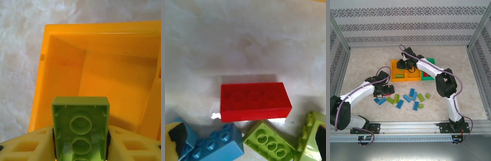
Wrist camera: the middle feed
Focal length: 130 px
- Homework: given the wrist camera view, must the robot's hand move up or down to point directly at the blue brick at 216,146?
= down
- quick check: the blue brick at 216,146 left or right of the tool tip
= left
- If the gripper moves 3.5 centimetres in the direction it points, is it still short of the blue brick at 216,146, or not? True or false?
= False.
- After going 2 centimetres forward, am I still short of the red rectangular brick at 254,100? True or false?
= True.
- From the jaws, how far left or right is the red rectangular brick at 254,100? (in cm)
= right 0.4
